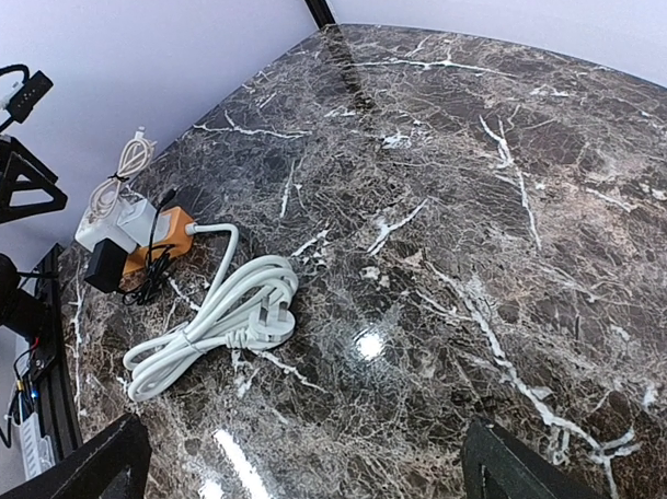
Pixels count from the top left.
Answer farther or closer: relative to the camera, which way must the orange socket strip move to reach the plug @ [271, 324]?
Closer

moving the plug right: does that increase its distance from the gripper? True or false?
False

Would the gripper have to move left to line up with the orange socket strip? True or false?
True

Starting at the orange socket strip in the picture, would you move down or up to reach the plug?
Down

